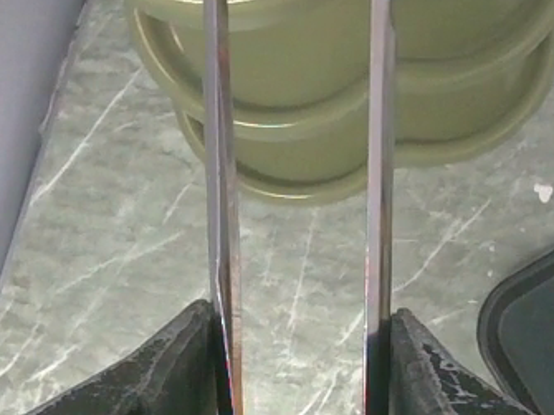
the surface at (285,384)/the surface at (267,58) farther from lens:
The surface at (285,384).
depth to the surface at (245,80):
34 centimeters.
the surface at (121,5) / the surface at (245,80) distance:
20 centimeters.
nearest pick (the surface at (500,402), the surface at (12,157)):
The surface at (500,402).
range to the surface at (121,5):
50 centimeters.
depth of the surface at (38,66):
50 centimeters.
